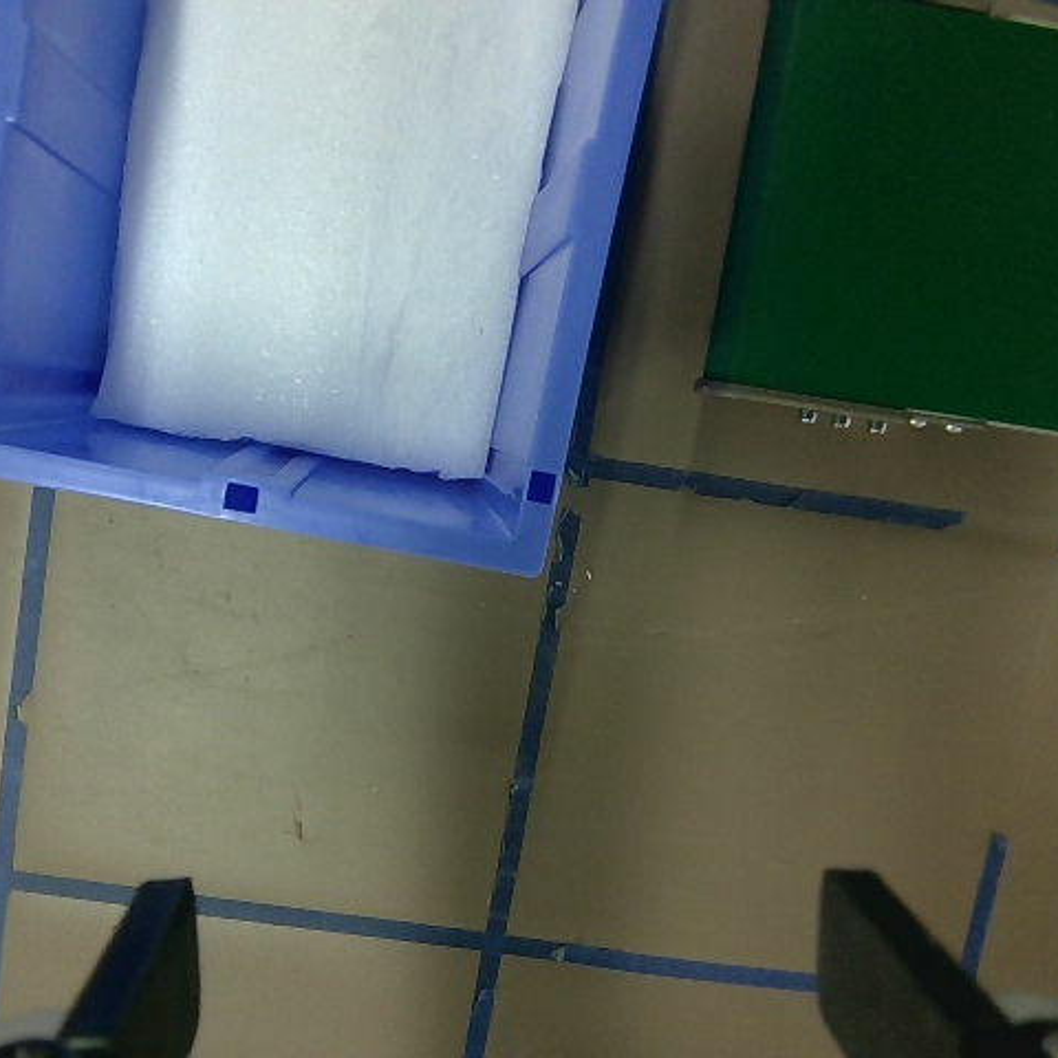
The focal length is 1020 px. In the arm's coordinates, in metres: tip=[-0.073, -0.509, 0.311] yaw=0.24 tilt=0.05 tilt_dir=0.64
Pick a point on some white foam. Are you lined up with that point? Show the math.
White foam: pixel (333, 164)
Where the gripper would land: (423, 592)
Offset right in the image ≈ -0.034 m
Offset up in the image ≈ 0.184 m
Image right, in the arm's axes = (cos(yaw), sin(yaw)) = (cos(0.24), sin(0.24)) = (0.971, 0.238)
Image up, in the arm's axes = (-sin(yaw), cos(yaw)) = (-0.238, 0.971)
Move = offset right * image right + offset up * image up = -0.034 * (0.971, 0.238) + 0.184 * (-0.238, 0.971) = (-0.077, 0.171) m
Goal = tip + move = (-0.073, -0.509) + (-0.077, 0.171) = (-0.150, -0.338) m
Length of the move = sqrt((-0.077)^2 + 0.171^2) = 0.188 m
Lined up (within 0.02 m)? 0.188 >= 0.02, so no
